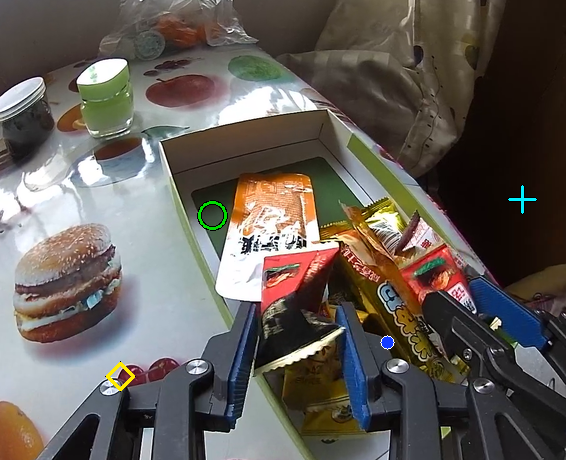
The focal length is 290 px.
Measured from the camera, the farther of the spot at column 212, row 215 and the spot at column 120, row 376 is the spot at column 212, row 215.
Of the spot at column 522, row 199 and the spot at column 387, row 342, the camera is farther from the spot at column 522, row 199.
